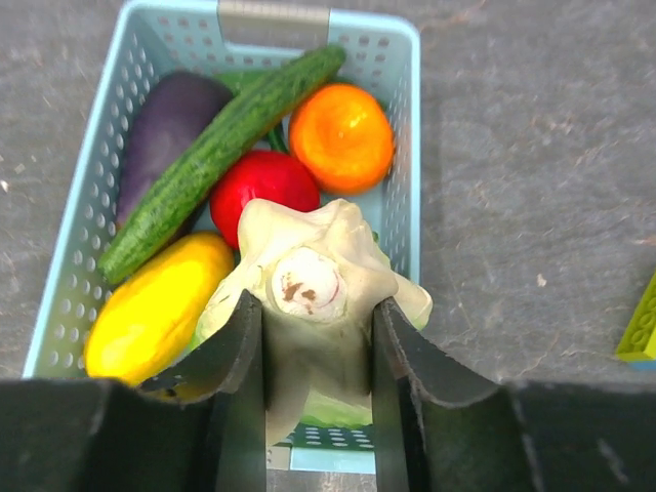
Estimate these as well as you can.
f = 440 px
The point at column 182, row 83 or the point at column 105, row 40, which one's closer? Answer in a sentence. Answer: It's the point at column 182, row 83.
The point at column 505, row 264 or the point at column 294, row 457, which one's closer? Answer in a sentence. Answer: It's the point at column 294, row 457.
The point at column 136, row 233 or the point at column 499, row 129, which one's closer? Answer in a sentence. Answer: It's the point at column 136, row 233.
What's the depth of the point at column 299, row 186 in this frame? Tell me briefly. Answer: Roughly 29.1 cm.
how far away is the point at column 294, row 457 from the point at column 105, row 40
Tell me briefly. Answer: Best guess: 38.6 cm.
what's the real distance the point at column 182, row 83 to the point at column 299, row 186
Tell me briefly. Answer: Close to 10.9 cm.
